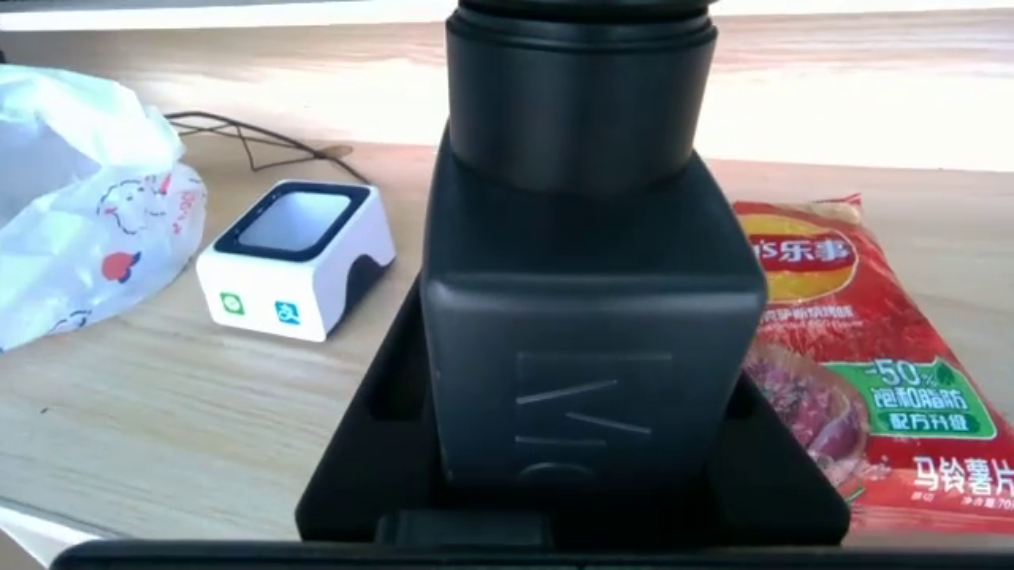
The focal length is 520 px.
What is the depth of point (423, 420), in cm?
7.9
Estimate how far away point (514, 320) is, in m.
0.06
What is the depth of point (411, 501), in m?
0.07
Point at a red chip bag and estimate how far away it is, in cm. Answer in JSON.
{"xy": [853, 366], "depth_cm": 22.8}
